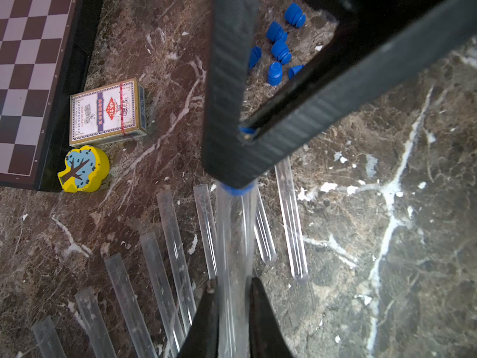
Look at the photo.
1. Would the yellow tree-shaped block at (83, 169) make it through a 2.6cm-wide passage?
nope
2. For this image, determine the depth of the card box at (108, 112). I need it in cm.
around 22.7cm
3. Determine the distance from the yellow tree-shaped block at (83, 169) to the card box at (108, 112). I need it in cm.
around 6.6cm
